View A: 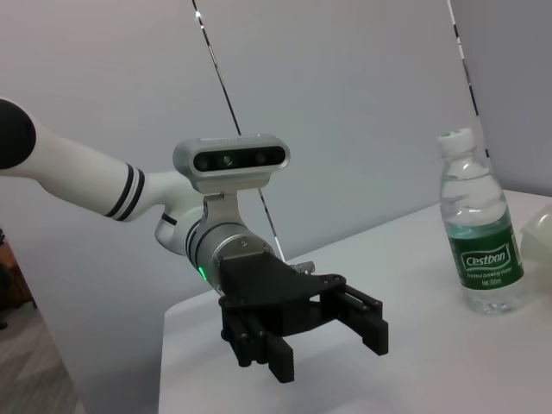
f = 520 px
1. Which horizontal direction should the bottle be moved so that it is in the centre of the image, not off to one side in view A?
left
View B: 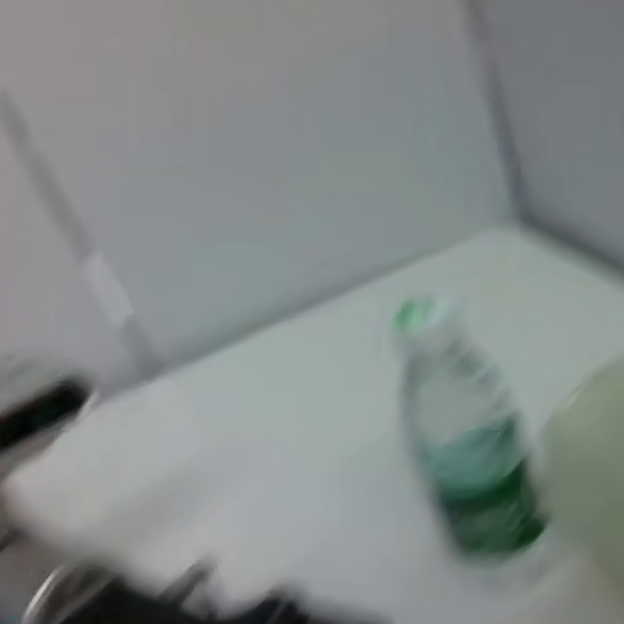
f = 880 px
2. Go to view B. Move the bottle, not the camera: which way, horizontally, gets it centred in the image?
left
